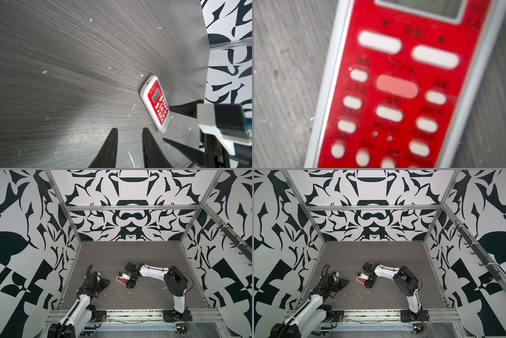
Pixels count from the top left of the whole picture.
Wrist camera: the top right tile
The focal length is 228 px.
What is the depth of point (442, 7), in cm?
7.7
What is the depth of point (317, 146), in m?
0.089
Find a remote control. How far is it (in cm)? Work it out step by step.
Location: (411, 88)
Endpoints: (327, 52), (478, 87)
Size in the image = √((478 - 327)² + (87 - 52)²) = 155 px
Actual size ≈ 5.5 cm
Depth = focal length × actual size / size in the image = 228 × 5.5 / 155 = 8.1 cm
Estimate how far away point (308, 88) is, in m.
0.101
